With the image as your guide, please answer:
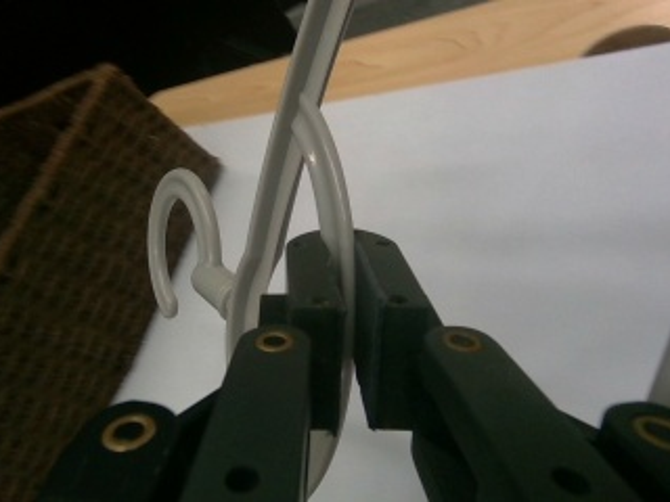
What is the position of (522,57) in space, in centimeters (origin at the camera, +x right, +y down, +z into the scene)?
(12.5, -13.1, 31.7)

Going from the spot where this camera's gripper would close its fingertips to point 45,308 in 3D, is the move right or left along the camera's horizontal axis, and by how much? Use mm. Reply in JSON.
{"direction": "left", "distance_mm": 187}

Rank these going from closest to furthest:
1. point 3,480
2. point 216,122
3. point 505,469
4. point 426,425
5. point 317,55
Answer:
point 505,469 → point 426,425 → point 317,55 → point 3,480 → point 216,122

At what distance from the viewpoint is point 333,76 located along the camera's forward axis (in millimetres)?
405

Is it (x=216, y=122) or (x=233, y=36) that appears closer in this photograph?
(x=216, y=122)

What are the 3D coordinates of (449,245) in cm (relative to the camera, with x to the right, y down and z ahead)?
(6.1, -0.3, 25.2)

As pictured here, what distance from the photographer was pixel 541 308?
216 millimetres

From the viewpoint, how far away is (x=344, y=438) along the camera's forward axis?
0.750 feet

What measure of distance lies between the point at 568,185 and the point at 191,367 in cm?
24.8

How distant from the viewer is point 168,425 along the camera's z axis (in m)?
0.056

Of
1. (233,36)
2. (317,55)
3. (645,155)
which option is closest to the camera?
(317,55)

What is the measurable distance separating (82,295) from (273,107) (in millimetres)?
240

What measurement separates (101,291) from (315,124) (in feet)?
0.880

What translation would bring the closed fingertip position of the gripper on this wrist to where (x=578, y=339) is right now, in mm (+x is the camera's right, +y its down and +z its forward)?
(104, 31, 90)

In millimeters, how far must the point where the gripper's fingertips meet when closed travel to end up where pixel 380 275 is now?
26

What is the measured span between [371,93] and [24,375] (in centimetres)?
32.3

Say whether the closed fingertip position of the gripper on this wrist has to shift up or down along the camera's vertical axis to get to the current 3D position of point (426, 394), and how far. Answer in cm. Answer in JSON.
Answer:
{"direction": "down", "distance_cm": 1.8}

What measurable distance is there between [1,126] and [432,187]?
17.82 inches

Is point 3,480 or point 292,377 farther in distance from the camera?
point 3,480

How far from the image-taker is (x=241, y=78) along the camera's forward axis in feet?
1.593

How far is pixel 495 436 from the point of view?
5.4cm

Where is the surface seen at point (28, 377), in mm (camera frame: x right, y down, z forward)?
(-196, 81, 273)

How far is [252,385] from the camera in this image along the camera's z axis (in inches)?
2.41

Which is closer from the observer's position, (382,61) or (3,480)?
(3,480)

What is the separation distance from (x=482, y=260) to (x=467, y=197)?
0.041 meters

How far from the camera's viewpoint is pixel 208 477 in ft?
0.153

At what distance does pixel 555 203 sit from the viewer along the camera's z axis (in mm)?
236
